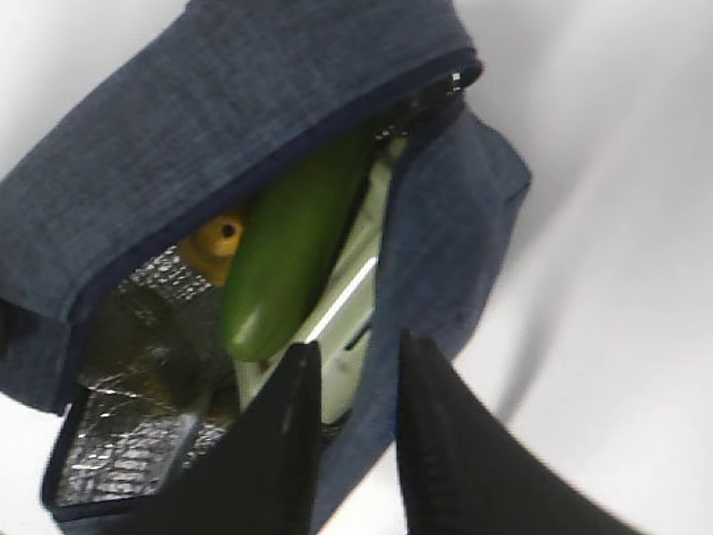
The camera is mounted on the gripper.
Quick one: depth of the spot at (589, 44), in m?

about 0.340 m

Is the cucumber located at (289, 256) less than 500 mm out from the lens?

yes

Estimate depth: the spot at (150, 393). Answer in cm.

about 29.1 cm

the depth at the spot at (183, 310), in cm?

about 32.3 cm

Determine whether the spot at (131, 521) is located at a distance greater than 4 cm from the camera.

yes

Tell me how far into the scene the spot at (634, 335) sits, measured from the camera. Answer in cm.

about 32.8 cm

